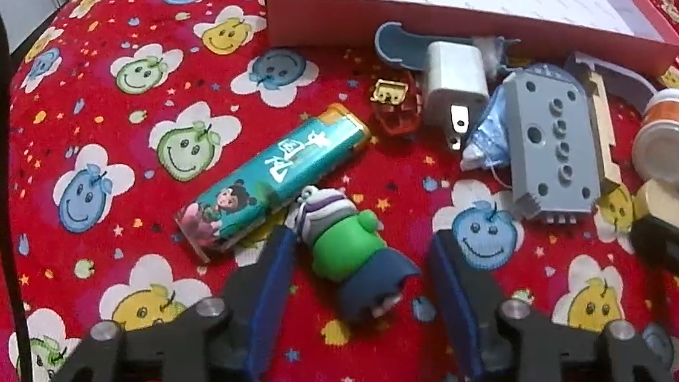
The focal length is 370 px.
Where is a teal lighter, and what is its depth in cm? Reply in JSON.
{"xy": [225, 213], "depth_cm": 12.0}
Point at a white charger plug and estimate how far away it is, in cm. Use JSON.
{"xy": [453, 90], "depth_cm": 14.2}
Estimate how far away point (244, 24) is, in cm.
19.3
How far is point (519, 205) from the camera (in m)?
0.131
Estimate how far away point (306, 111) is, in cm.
16.0
